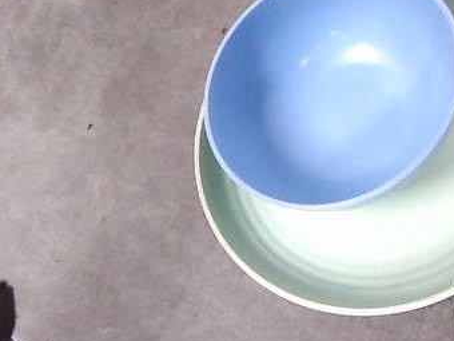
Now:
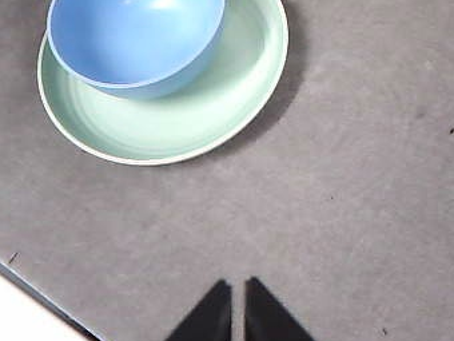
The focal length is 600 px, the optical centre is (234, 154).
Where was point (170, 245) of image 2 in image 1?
[201, 327]
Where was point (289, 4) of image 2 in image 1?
hidden
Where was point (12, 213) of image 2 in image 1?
[40, 298]
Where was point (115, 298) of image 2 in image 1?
out of view
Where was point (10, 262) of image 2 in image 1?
out of view
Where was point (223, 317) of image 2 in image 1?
on the gripper
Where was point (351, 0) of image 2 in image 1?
out of view
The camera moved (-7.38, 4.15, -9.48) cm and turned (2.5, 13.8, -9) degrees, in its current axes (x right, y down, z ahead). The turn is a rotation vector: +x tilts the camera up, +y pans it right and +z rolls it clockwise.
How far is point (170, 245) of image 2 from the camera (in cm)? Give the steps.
In image 1: (201, 327)
Lens distortion: small
With the camera's turn undone = (201, 327) rotated by (-2.5, -13.8, 9) degrees = (19, 346)
Shift in x = 19 − 170 = -151 px
Pixels from centre = 19 − 234 = -215 px
Depth = (focal length × move right − pixels from centre × move ahead) / shift = (600 × (-7.38) − (-215) × (-9.48)) / (-151) = (-4428 − 2038.2) / (-151) = -6466.2 / (-151) = 42.8 cm
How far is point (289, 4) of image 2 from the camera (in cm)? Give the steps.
In image 1: hidden, so can't triangulate
Depth ≈ 49.4 cm
